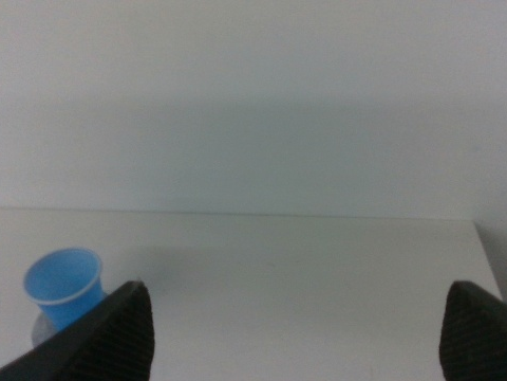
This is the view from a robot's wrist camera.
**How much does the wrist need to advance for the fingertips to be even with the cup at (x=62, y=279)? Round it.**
32 cm

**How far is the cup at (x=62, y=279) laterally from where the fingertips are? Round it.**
22 cm left

